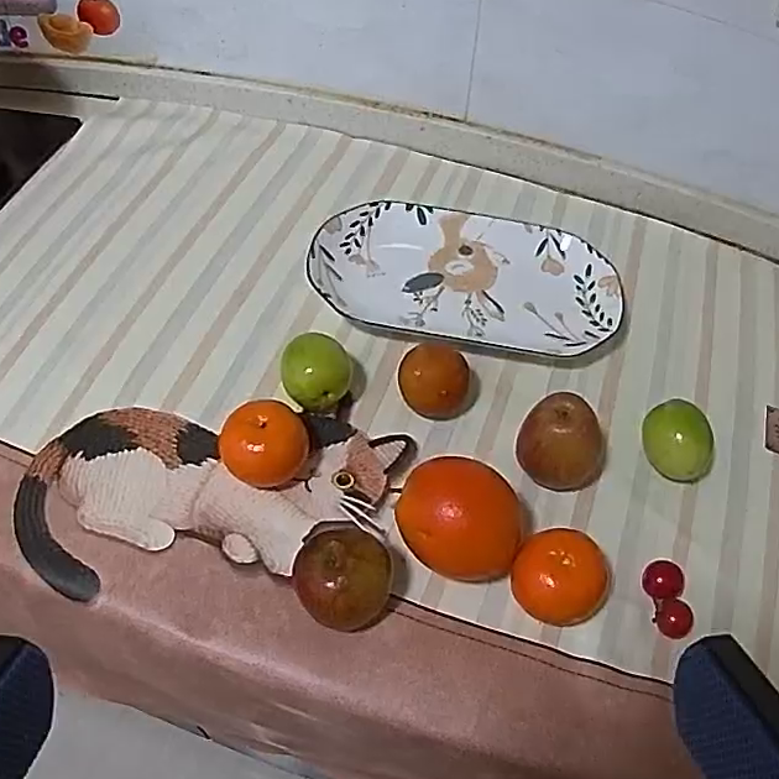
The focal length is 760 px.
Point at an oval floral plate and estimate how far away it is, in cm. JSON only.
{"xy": [392, 262], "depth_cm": 67.1}
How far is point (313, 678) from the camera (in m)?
0.467
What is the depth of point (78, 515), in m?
0.527
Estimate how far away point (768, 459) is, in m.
0.571
